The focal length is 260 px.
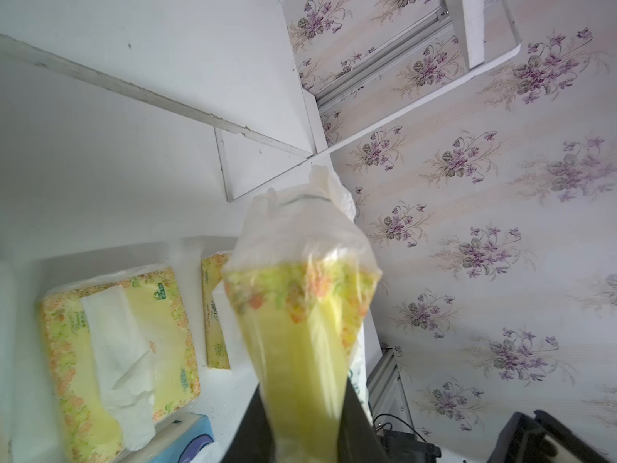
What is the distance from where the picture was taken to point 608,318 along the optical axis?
1.704ft

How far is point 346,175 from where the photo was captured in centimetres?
81.1

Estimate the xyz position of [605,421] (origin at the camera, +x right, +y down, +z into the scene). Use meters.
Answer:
(0.601, 0.359, 0.530)

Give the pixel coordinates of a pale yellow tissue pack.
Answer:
(303, 320)

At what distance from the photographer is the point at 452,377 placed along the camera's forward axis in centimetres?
68.0

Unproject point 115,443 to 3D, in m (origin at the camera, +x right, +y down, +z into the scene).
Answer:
(-0.141, 0.145, 0.191)

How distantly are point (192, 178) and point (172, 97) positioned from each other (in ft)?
0.667

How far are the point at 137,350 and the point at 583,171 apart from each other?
2.610ft

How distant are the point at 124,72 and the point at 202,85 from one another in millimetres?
54

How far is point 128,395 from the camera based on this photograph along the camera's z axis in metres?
0.203

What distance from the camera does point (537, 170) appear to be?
0.564 meters

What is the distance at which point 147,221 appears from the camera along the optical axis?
0.965 ft

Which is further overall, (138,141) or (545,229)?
(545,229)

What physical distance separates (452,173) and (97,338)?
72.6 centimetres

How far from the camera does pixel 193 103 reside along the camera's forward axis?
0.582ft

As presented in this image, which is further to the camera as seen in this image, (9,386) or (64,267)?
(64,267)

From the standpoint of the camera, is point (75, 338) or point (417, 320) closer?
point (75, 338)

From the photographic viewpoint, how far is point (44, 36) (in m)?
0.119
